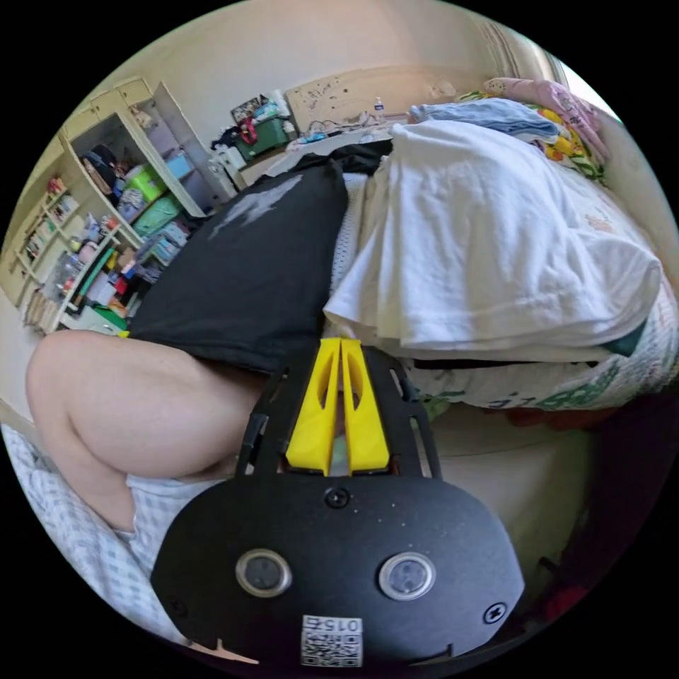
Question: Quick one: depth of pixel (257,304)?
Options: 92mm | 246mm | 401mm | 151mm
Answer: 246mm

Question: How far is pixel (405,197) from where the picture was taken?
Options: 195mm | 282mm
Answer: 195mm

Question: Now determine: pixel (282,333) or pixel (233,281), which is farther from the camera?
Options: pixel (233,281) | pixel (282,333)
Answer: pixel (233,281)

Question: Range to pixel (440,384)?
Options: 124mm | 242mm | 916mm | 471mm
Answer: 242mm

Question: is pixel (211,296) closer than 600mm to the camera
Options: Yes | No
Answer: Yes

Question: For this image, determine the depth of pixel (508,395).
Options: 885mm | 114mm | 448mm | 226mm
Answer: 226mm

